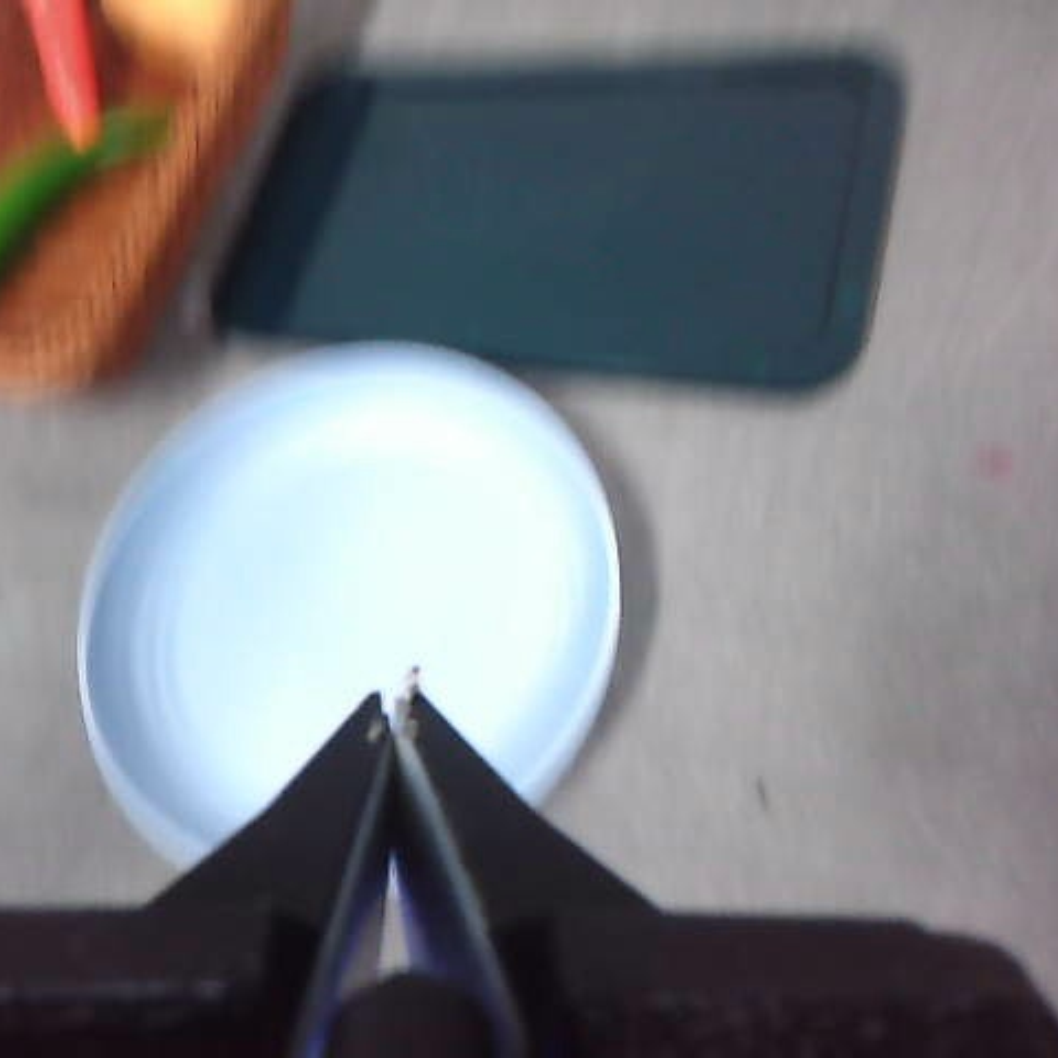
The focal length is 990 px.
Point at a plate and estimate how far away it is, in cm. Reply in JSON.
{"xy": [247, 664], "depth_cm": 37.4}
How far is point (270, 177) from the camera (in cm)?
46.9
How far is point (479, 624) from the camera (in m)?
0.353
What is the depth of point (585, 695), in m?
0.331
